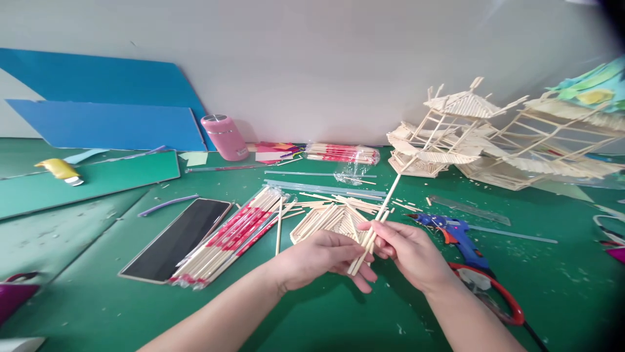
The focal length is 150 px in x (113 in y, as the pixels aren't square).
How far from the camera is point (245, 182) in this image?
1.222 ft

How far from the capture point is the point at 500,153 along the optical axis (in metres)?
0.353

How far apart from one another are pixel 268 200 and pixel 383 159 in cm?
38.0

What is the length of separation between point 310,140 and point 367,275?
1.495 feet

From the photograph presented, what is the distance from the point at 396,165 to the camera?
46.5 centimetres

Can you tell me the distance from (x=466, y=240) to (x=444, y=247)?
42mm

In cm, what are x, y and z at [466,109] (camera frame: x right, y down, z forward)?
(27.6, -16.3, 28.9)

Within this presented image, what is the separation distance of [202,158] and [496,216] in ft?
2.489

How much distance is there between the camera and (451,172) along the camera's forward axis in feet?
1.547

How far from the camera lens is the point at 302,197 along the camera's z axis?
1.152 ft

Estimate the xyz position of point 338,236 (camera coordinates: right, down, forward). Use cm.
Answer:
(2.2, 10.2, 19.0)

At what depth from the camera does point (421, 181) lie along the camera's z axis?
0.428 meters

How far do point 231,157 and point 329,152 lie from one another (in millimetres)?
274

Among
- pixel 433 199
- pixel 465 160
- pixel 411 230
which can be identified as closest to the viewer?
pixel 411 230

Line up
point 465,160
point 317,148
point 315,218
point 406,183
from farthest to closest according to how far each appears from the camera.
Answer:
point 317,148, point 406,183, point 465,160, point 315,218

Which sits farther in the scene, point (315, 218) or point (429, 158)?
point (429, 158)

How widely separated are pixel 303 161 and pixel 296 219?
21.3 centimetres

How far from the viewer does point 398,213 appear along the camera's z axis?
33.6 centimetres

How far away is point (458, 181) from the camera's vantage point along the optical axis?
0.445 meters

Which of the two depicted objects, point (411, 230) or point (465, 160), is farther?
point (465, 160)

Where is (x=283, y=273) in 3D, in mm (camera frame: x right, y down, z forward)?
(-36, 127, 149)

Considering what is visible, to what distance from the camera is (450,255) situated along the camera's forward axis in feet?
0.915

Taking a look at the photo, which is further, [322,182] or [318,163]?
[318,163]
